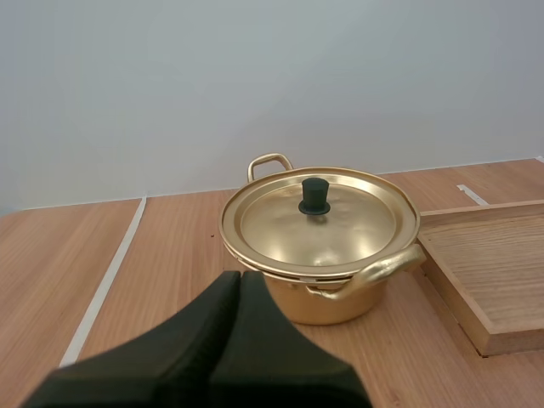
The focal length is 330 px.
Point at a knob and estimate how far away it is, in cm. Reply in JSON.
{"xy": [313, 195], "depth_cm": 27.3}
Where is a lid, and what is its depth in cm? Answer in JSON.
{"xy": [340, 229], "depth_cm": 26.2}
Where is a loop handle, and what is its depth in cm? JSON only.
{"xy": [378, 269], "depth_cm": 20.1}
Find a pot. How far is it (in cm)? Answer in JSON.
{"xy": [337, 303], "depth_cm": 24.7}
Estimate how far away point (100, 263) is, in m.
0.359
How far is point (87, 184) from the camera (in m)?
0.467
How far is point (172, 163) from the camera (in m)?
0.465
